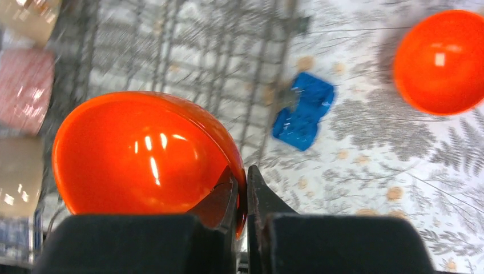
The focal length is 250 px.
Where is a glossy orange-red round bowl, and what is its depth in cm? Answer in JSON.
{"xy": [145, 149], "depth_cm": 16.2}
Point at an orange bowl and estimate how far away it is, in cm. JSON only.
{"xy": [439, 58], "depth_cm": 29.2}
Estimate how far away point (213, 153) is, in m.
0.155
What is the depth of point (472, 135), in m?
0.328
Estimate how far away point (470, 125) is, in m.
0.327
